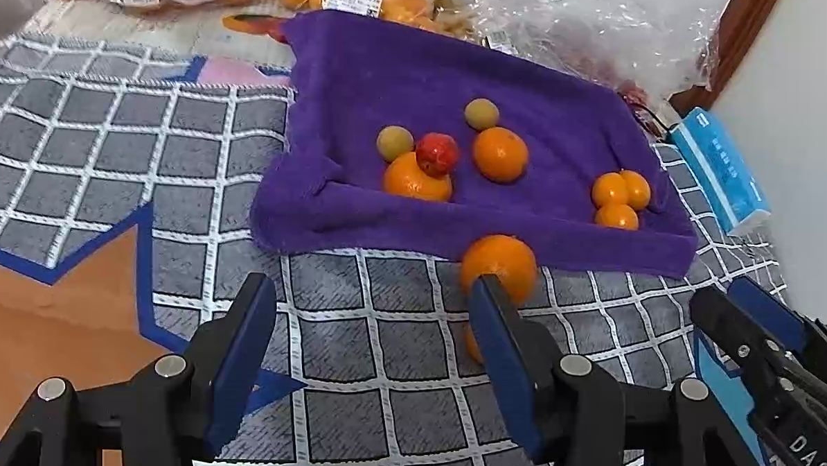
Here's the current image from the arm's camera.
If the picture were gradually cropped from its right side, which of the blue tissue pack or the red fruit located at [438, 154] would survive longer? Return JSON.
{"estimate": "the red fruit"}
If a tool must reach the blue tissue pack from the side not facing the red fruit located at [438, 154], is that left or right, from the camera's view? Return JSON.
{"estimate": "right"}
